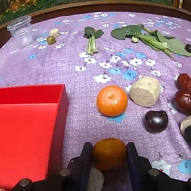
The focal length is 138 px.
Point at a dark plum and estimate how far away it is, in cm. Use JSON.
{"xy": [156, 121], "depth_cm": 14.1}
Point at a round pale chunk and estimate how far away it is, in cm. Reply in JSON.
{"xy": [145, 91], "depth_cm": 15.8}
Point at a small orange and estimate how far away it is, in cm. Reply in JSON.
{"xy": [109, 153], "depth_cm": 11.0}
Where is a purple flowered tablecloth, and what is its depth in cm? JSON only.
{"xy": [74, 71], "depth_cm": 22.2}
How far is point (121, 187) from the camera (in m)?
0.116
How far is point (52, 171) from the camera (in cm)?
10.2
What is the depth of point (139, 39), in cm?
31.0
